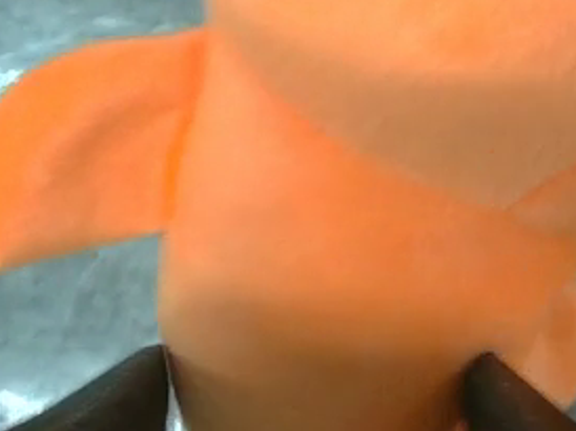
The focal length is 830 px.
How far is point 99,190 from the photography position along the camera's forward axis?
0.121 metres

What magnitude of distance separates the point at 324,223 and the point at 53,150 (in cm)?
3.9

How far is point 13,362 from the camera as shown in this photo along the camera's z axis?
0.195 meters

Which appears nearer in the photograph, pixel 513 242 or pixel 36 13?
pixel 513 242

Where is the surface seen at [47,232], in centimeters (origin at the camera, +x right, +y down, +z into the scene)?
(-3.4, 0.3, 12.0)

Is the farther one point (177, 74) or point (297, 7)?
point (177, 74)

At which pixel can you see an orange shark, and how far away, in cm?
(368, 83), 10.0 cm

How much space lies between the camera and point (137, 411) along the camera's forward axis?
0.125 m

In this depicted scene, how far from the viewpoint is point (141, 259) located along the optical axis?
0.190m

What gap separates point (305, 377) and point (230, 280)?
19 millimetres

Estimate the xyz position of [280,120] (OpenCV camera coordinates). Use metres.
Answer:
(-0.001, -0.012, 0.109)

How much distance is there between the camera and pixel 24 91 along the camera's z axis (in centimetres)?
12.1

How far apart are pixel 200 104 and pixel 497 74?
0.143 ft

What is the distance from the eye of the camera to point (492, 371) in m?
0.124

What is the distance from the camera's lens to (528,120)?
0.096m

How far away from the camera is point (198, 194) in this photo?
119 millimetres

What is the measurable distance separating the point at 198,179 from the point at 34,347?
0.313 ft
